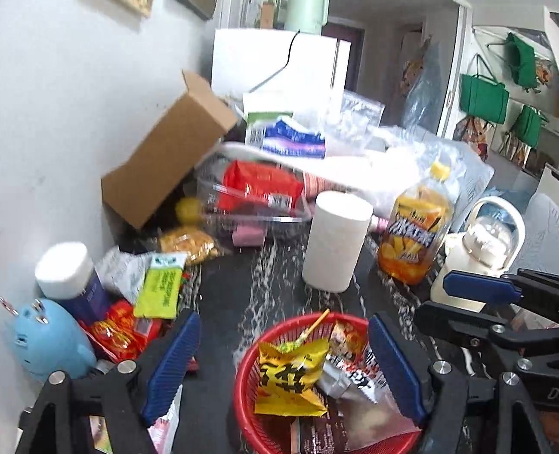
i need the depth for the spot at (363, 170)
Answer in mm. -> 530 mm
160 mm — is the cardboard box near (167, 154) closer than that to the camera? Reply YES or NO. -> NO
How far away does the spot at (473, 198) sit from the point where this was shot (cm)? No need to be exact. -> 56 cm
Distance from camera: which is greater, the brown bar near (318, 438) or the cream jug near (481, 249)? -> The cream jug
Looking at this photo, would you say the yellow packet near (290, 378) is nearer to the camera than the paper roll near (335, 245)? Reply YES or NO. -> YES
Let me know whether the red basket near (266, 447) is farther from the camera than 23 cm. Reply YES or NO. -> NO
